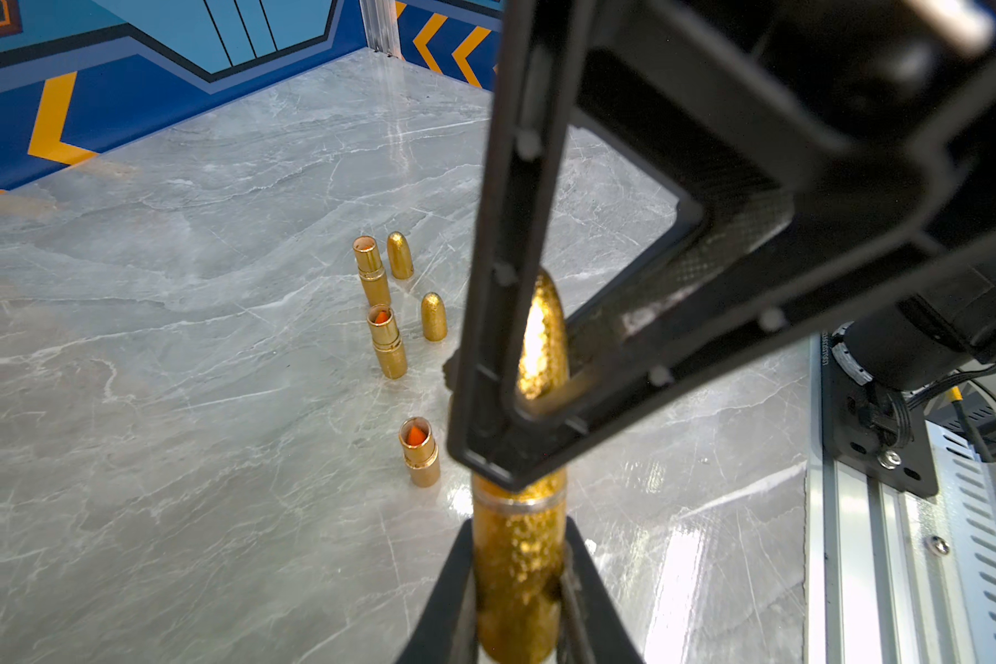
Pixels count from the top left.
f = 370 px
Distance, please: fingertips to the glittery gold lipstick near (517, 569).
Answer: roughly 2.9 cm
